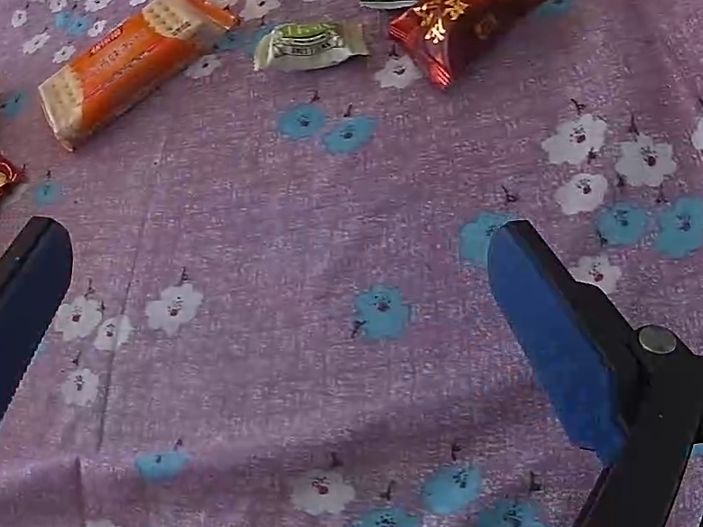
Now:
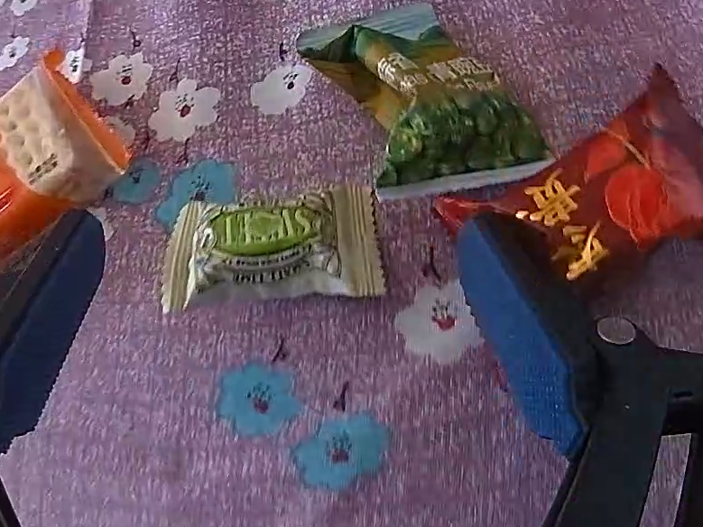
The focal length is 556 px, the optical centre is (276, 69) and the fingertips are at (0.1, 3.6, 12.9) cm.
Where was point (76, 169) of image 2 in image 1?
[201, 27]
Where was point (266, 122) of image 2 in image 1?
[307, 4]
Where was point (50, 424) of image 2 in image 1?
[175, 163]
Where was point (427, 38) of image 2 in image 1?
out of view
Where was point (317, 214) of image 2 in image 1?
[333, 25]
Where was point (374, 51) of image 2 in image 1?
out of view
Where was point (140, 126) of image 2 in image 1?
[234, 16]
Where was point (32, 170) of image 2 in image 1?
[174, 30]
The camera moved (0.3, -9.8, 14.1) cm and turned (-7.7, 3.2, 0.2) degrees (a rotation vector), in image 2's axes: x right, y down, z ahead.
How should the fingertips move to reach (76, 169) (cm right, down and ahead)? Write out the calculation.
Same point in image 1: (201, 27)
Lens distortion: small
Without the rotation = (201, 27) rotated by (7.7, -3.2, -0.2) degrees = (167, -50)
Disparity in y = -50 - 169 = -219 px
Pixels from centre = -50 - 69 = -119 px
Depth = (focal length * move down - pixels from centre * move ahead) / disparity = (556 * (-9.8) - (-119) * 14.1) / (-219) = (-5448.8 - (-1677.9)) / (-219) = -3770.9 / (-219) = 17.2 cm
Right of the camera: about -6.6 cm
Down from the camera: about 3.3 cm
From the fingertips = (right, down, depth) - fingertips = (-6.6, 3.3, 17.2) - (0.1, 3.6, 12.9) = (-6.7, -0.3, 4.3) cm
Between the fingers? no
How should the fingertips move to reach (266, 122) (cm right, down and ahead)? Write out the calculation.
Same point in image 1: (307, 4)
Lens distortion: small
Without the rotation = (307, 4) rotated by (7.7, -3.2, -0.2) degrees = (276, -73)
Disparity in y = -73 - 122 = -195 px
Pixels from centre = -73 - 69 = -142 px
Depth = (focal length * move down - pixels from centre * move ahead) / disparity = (556 * (-9.8) - (-142) * 14.1) / (-195) = (-5448.8 - (-2002.2)) / (-195) = -3446.6 / (-195) = 17.7 cm
Right of the camera = (x - centre x) * depth / focal length = (266 - 276) * 17.7 / 556 = -0.3 cm
Down from the camera = (y - centre y) * depth / focal length = (122 - 69) * 17.7 / 556 = 1.7 cm
From the fingertips = (right, down, depth) - fingertips = (-0.3, 1.7, 17.7) - (0.1, 3.6, 12.9) = (-0.4, -1.9, 4.8) cm
Between the fingers? no
